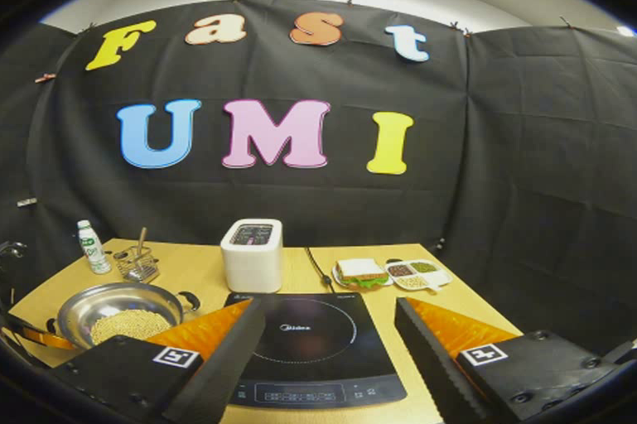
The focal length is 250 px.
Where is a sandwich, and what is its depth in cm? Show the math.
Pixel: (358, 272)
Edges: (336, 273), (386, 273)
Apparent span = 386 - 336 = 50 px
Actual span: about 11.9 cm
Distance from the camera = focal length * actual span / apparent span = 250 * 11.9 / 50 = 59.5 cm
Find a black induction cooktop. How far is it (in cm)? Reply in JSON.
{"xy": [317, 368], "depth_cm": 30.0}
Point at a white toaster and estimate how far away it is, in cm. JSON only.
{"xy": [251, 243], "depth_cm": 53.0}
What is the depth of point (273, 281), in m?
0.53
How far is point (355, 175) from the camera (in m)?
0.89
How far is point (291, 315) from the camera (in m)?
0.43
